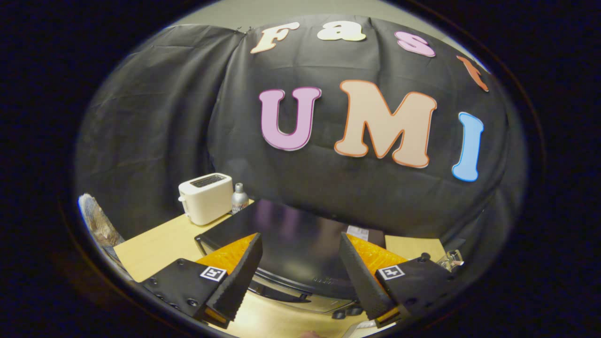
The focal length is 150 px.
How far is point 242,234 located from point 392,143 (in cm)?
52.2

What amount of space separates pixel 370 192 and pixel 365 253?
48.6cm

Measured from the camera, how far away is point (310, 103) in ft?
1.703

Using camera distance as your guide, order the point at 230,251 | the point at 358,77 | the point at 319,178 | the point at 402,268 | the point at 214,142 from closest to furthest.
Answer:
1. the point at 402,268
2. the point at 230,251
3. the point at 358,77
4. the point at 319,178
5. the point at 214,142

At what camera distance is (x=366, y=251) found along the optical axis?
0.100m

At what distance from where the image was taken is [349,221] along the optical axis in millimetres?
608

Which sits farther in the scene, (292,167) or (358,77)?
(292,167)

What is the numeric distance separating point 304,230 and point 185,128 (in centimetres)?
80.5

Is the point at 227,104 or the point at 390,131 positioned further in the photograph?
the point at 227,104

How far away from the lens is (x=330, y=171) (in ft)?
1.898

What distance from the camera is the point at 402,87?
0.366 meters

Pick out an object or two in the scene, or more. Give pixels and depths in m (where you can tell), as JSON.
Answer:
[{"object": "oven", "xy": [300, 234], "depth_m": 0.271}, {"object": "wooden table", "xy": [155, 244]}]

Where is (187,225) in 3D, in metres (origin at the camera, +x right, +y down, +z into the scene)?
(-0.446, 0.218, 0.429)

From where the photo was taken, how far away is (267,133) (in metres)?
0.639

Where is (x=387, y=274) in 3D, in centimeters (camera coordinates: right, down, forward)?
(4.7, 6.5, 6.0)

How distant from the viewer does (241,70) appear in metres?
0.584

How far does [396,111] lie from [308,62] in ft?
1.337

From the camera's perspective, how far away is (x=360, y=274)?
0.249 ft
